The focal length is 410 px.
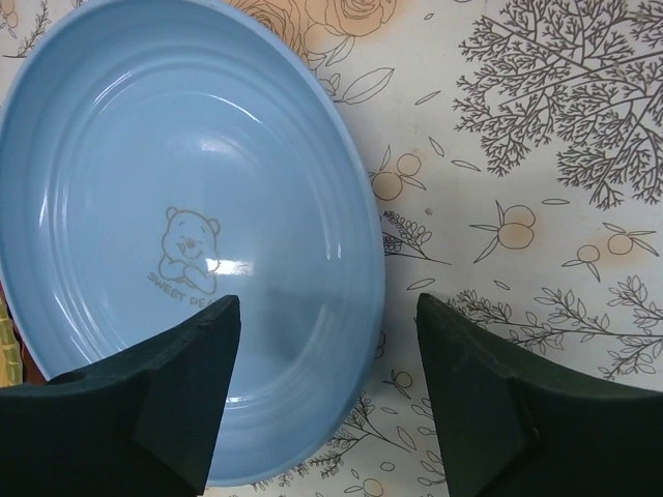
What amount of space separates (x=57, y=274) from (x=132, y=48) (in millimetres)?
122

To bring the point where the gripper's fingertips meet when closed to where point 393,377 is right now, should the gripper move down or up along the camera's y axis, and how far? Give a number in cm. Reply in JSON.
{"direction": "down", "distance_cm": 3.1}

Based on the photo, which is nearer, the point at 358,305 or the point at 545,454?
the point at 545,454

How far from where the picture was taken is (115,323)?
20.8 cm

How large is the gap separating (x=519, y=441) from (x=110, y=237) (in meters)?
0.20

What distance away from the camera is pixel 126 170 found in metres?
0.20

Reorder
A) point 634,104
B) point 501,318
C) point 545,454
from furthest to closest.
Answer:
1. point 501,318
2. point 634,104
3. point 545,454

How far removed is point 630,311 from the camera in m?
0.13

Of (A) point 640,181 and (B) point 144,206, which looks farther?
(B) point 144,206

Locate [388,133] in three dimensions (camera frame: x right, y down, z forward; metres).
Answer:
(0.021, -0.043, 0.146)

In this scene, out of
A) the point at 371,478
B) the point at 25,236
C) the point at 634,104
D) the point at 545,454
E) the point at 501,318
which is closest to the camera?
the point at 545,454

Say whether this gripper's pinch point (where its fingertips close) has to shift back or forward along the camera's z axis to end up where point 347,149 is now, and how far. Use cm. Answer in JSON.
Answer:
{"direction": "back", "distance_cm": 2.6}

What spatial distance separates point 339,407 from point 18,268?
17.7 centimetres

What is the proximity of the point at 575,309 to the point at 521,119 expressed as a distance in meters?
0.07

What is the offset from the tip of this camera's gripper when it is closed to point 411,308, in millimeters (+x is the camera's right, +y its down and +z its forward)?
(32, 2, 6)

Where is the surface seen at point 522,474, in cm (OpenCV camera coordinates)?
(3.3, 3.8, 6.9)

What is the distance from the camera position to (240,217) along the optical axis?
176 mm

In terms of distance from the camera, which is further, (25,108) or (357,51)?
(25,108)

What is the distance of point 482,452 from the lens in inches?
3.33

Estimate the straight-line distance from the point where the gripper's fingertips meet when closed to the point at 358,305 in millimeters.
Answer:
12

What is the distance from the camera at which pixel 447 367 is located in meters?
0.11

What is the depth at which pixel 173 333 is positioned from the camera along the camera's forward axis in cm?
10.3

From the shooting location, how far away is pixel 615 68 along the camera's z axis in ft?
0.39

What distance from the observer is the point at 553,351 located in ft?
0.45

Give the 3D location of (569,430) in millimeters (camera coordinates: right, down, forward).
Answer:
(32, 24, 54)

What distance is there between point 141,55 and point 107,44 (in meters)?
0.01

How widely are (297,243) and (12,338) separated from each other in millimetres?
175
